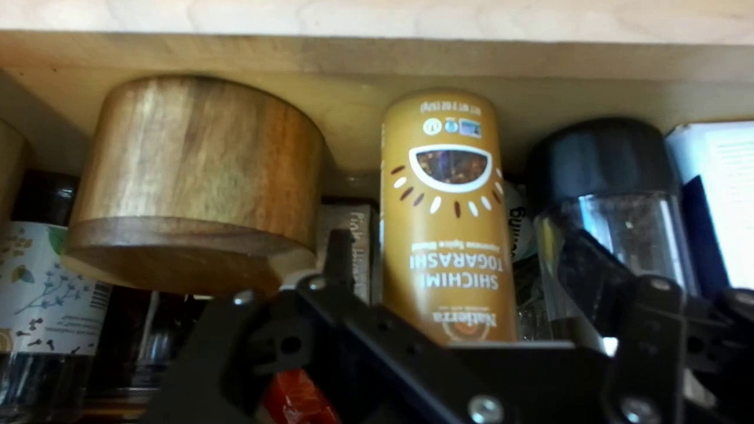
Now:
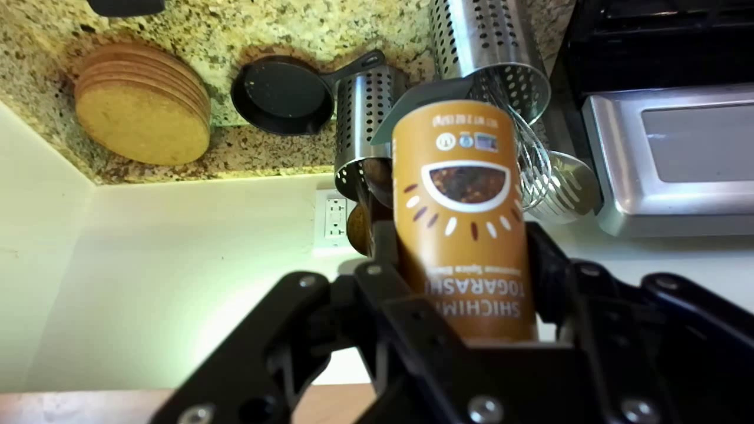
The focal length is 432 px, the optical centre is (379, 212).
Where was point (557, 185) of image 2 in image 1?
out of view
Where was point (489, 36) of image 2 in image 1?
out of view
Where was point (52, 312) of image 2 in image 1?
out of view
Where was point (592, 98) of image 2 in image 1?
out of view
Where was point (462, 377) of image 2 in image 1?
on the gripper
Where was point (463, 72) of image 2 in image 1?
out of view
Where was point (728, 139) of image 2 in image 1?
out of view
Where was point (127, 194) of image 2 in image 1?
out of view
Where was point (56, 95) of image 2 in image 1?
out of view
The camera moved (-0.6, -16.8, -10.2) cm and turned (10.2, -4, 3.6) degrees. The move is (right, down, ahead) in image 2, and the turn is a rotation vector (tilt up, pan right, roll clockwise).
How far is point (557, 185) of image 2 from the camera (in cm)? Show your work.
In image 1: out of view, so can't triangulate
Depth ≈ 50.8 cm
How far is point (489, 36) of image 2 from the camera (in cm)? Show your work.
In image 1: out of view, so can't triangulate
Depth ≈ 45.9 cm
